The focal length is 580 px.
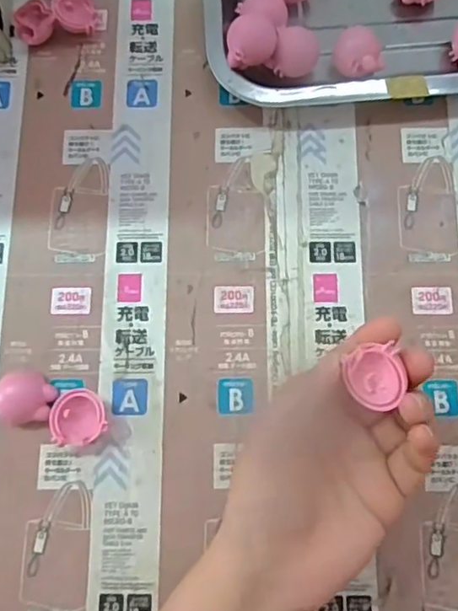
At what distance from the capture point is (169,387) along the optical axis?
0.332m

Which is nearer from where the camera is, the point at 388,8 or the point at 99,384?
the point at 99,384

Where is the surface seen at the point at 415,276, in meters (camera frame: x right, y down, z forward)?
(0.110, -0.018, 0.338)

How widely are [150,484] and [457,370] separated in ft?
0.602

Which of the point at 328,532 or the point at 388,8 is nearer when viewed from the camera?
the point at 328,532

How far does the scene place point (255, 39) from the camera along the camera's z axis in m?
0.331

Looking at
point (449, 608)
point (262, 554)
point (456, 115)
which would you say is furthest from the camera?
point (456, 115)

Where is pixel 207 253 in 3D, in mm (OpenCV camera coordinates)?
(-13, -32, 345)

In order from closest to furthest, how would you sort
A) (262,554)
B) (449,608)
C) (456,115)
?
(262,554) < (449,608) < (456,115)

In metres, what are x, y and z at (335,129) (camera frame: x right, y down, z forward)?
(0.067, -0.112, 0.355)

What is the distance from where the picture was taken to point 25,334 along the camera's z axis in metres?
0.341

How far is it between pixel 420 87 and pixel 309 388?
19.9 centimetres

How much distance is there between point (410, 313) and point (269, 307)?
82 mm

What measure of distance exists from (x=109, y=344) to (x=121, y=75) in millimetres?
175

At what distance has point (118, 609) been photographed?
0.314 m

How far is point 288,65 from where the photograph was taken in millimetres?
346

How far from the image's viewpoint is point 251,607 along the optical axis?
0.259 metres

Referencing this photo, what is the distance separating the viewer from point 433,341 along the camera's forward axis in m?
0.332

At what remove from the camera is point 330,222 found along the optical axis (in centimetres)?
34.6

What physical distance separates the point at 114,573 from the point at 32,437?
8.4 centimetres

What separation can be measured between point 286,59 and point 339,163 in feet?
0.236

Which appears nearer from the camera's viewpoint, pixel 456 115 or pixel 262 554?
pixel 262 554

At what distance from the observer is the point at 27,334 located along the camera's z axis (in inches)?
13.42
